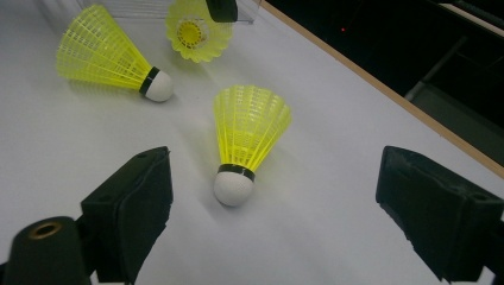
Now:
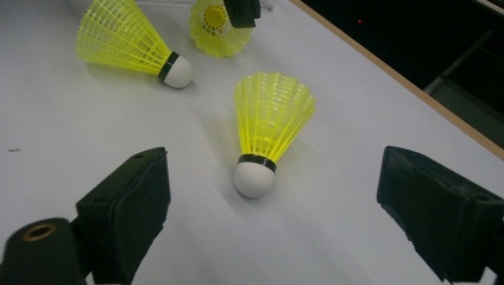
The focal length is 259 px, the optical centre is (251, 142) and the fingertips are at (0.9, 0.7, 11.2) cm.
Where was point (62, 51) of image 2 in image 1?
[43, 70]
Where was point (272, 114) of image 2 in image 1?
[249, 124]
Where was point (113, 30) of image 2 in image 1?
[93, 48]
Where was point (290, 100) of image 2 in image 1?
[266, 111]
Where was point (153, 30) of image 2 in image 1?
[133, 47]
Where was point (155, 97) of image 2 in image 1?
[136, 111]
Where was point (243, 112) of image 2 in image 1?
[221, 123]
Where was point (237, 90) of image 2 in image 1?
[215, 103]
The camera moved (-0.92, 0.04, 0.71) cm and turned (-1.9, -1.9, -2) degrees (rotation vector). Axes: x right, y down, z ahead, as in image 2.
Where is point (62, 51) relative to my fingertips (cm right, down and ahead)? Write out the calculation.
In image 1: (43, 70)
Lens distortion: small
Without the rotation = (43, 70) rotated by (1.9, 1.9, 2) degrees = (57, 56)
Shift in x = 57 − 62 = -5 px, too small to triangulate
Estimated depth ≈ 21.3 cm
Right of the camera ≈ -15.7 cm
Down from the camera ≈ -7.6 cm
From the fingertips = (right, down, depth) − fingertips = (-15.7, -7.6, 21.3) − (0.9, 0.7, 11.2) = (-16.6, -8.3, 10.1) cm
Between the fingers? no
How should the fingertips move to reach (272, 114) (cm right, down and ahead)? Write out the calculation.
In image 1: (249, 124)
Lens distortion: small
Without the rotation = (249, 124) rotated by (1.9, 1.9, 2) degrees = (258, 115)
Shift in x = 258 − 272 = -14 px
Pixels from centre = 258 − 251 = 7 px
Depth = (focal length × move right − pixels from centre × move ahead) / shift = (259 × (-0.92) − 7 × 0.71) / (-14) = (-238.28 − 4.97) / (-14) = -243.25 / (-14) = 17.4 cm
Right of the camera = (x − centre x) × depth / focal length = (272 − 251) × 17.4 / 259 = 1.4 cm
Down from the camera = (y − centre y) × depth / focal length = (114 − 142) × 17.4 / 259 = -1.9 cm
From the fingertips = (right, down, depth) − fingertips = (1.4, -1.9, 17.4) − (0.9, 0.7, 11.2) = (0.5, -2.6, 6.2) cm
Between the fingers? no
